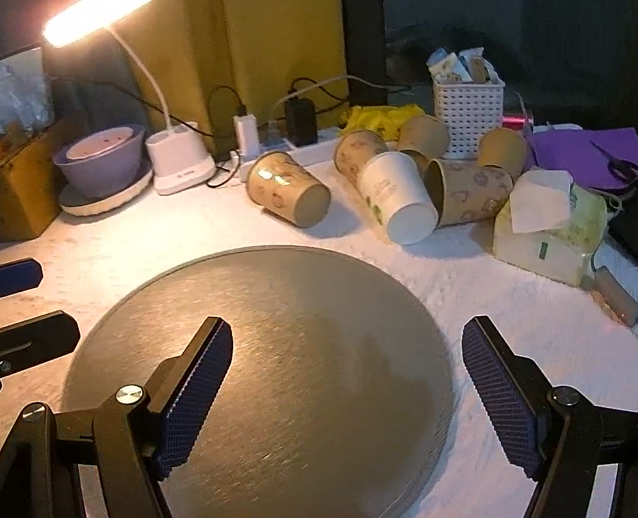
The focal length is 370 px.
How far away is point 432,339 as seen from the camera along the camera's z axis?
0.262 meters

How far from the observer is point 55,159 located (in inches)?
17.99

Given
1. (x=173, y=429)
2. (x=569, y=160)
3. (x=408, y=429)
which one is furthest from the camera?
(x=569, y=160)

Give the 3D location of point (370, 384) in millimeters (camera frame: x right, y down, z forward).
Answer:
(34, 87, 241)

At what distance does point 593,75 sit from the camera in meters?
0.617

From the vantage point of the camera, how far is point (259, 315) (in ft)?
1.005

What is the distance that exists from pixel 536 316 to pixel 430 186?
0.579ft

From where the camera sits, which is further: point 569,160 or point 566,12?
point 566,12

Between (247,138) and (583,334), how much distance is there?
0.483 m

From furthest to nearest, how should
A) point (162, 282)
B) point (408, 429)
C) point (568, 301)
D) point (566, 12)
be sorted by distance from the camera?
point (566, 12) → point (162, 282) → point (568, 301) → point (408, 429)

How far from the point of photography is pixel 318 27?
463mm

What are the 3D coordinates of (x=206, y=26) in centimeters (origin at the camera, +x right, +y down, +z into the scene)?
(-17.7, -34.2, 45.3)

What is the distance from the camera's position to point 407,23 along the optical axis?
51.5 centimetres

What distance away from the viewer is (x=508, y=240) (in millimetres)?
296

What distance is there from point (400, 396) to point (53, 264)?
445 mm

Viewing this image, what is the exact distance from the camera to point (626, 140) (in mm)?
377

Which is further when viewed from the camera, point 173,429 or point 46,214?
point 46,214

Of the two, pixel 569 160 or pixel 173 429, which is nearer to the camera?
pixel 173 429

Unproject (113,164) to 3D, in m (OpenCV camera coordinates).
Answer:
(-0.307, -0.131, 0.471)

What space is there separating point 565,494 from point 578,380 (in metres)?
0.217

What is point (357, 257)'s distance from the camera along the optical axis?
35.8 cm

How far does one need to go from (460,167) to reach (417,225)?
2.90 inches

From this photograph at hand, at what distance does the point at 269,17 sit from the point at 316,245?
345 millimetres
